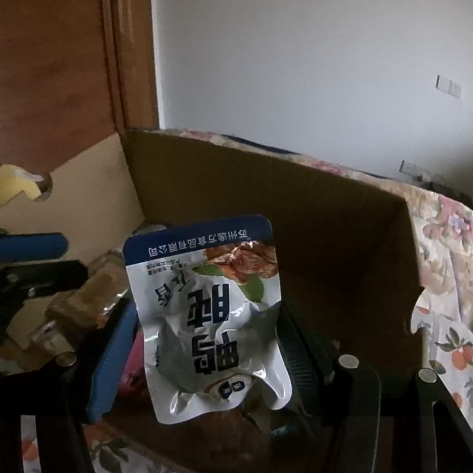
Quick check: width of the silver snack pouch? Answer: 5.7 centimeters.
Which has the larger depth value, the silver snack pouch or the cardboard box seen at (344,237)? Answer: The cardboard box.
